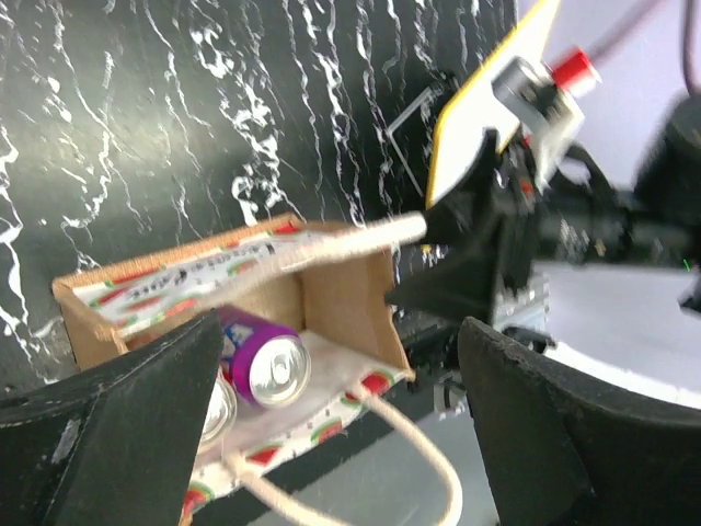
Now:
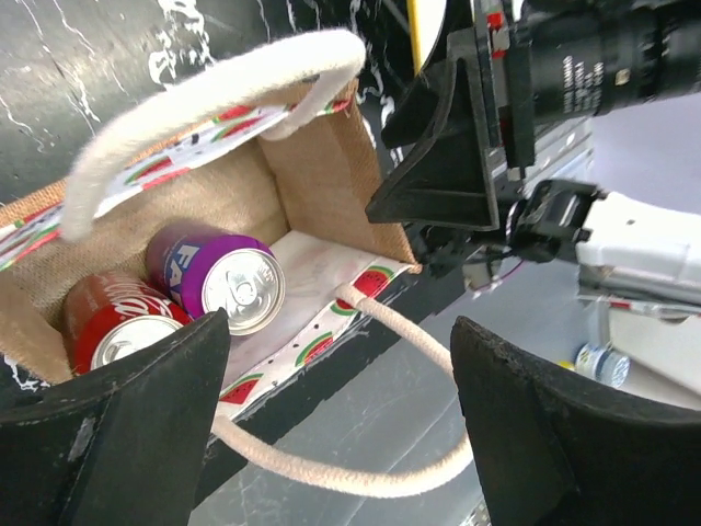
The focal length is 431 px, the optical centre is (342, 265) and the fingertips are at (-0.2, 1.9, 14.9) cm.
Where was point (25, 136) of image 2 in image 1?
[133, 219]
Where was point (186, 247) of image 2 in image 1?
[240, 327]
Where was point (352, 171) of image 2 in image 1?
[373, 295]
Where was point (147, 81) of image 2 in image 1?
[229, 196]
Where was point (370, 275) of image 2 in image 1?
[374, 376]
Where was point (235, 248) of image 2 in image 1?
[278, 335]
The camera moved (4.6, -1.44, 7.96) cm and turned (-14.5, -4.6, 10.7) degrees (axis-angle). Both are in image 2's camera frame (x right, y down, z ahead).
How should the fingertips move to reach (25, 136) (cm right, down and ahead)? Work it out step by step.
In image 1: (133, 219)
Lens distortion: small
With the camera's turn undone = (133, 219) rotated by (14.5, 4.6, -10.7) degrees = (150, 146)
Shift in x = 150 - 25 = 125 px
Pixels from centre = 150 - 342 = -192 px
Depth = (focal length · move right - pixels from centre · move ahead) / shift = (431 · 4.6 - (-192) · 7.96) / 125 = (1982.6 - (-1528.32)) / 125 = 3510.92 / 125 = 28.1 cm
Right of the camera ≈ -21.0 cm
Down from the camera ≈ -8.6 cm
Offset = (right, down, depth) - fingertips = (-21.0, -8.6, 28.1) - (-0.2, 1.9, 14.9) = (-20.8, -10.5, 13.2) cm
Between the fingers? no
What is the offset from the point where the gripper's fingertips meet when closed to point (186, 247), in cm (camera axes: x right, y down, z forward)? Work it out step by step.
In image 1: (240, 327)
Lens distortion: small
With the camera's turn undone = (240, 327) rotated by (14.5, 4.6, -10.7) degrees = (279, 232)
Shift in x = 279 - 186 = 93 px
Pixels from centre = 279 - 342 = -63 px
Depth = (focal length · move right - pixels from centre · move ahead) / shift = (431 · 4.6 - (-63) · 7.96) / 93 = (1982.6 - (-501.48)) / 93 = 2484.08 / 93 = 26.7 cm
Right of the camera = (x - centre x) · depth / focal length = (186 - 342) · 26.7 / 431 = -9.7 cm
Down from the camera = (y - centre y) · depth / focal length = (247 - 265) · 26.7 / 431 = -1.1 cm
Offset = (right, down, depth) - fingertips = (-9.7, -1.1, 26.7) - (-0.2, 1.9, 14.9) = (-9.5, -3.0, 11.8) cm
Between the fingers? no
